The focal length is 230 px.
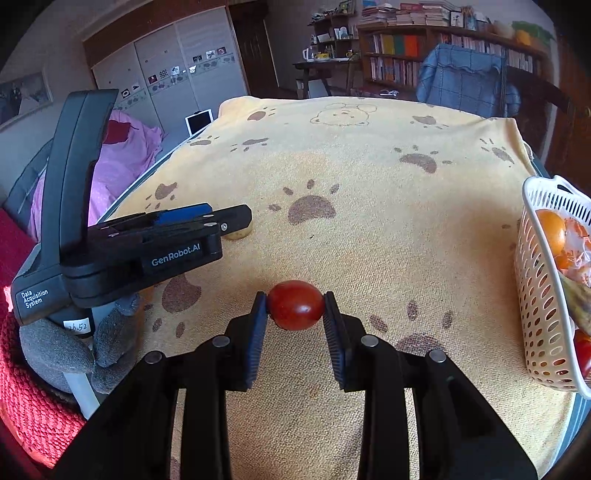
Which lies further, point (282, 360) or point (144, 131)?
point (144, 131)

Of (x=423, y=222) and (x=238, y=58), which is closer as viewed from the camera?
(x=423, y=222)

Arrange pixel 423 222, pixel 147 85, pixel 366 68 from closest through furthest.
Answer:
1. pixel 423 222
2. pixel 366 68
3. pixel 147 85

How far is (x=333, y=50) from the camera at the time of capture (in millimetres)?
1844

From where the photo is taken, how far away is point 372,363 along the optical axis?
0.214 feet

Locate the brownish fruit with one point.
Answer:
[240,232]

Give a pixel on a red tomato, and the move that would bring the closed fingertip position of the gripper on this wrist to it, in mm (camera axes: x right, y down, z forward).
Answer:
(296,304), offset (1, -7, -24)

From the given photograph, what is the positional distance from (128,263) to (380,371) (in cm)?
10.4

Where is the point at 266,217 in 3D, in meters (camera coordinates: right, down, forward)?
(-0.026, -0.023, 0.214)

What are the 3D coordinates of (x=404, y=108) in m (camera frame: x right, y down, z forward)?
(0.205, -0.248, 0.329)

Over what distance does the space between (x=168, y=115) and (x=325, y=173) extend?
3772mm

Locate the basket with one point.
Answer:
(536, 295)

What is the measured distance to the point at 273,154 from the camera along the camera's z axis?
0.274 m

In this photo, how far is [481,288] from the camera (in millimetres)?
123

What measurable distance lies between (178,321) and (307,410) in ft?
0.386

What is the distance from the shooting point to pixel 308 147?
27.6cm

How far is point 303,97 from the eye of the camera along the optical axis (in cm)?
272.2

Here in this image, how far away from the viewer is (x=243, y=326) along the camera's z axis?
3.36 inches

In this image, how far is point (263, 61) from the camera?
4.014 metres

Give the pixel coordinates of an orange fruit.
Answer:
(551, 230)

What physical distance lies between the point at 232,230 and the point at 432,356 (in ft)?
0.477
